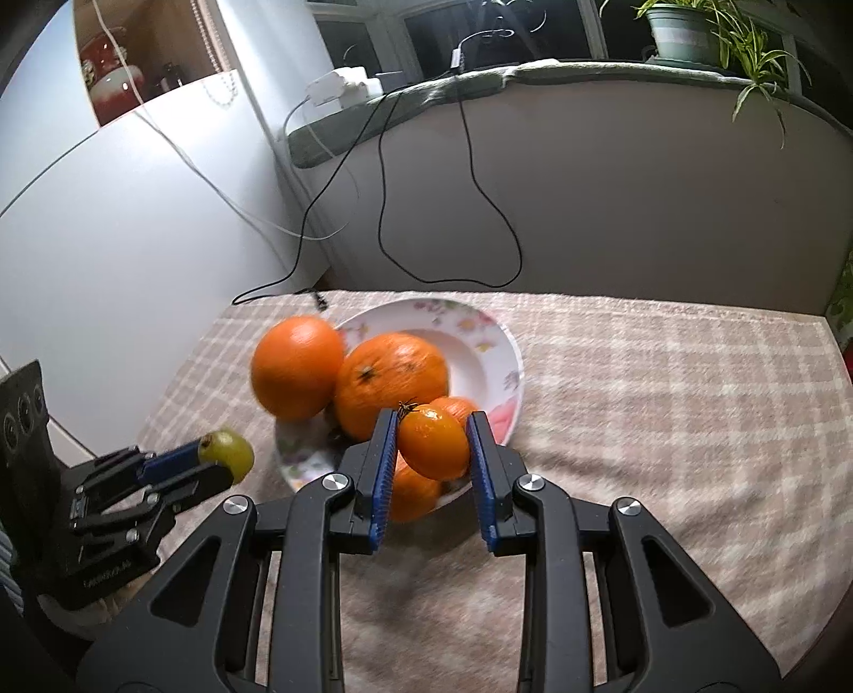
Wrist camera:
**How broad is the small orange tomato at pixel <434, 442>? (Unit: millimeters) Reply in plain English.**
The estimated width of the small orange tomato at pixel <434, 442> is 30 mm.

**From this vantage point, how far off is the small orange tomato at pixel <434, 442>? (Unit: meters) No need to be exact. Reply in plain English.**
The camera is separated from the small orange tomato at pixel <434, 442> by 0.11 m.

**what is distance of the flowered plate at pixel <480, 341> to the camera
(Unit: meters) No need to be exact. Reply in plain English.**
From the lens, the flowered plate at pixel <480, 341> is about 0.23 m away.

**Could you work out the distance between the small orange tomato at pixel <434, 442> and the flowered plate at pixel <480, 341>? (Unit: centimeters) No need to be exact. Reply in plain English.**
The estimated distance from the flowered plate at pixel <480, 341> to the small orange tomato at pixel <434, 442> is 13 cm.

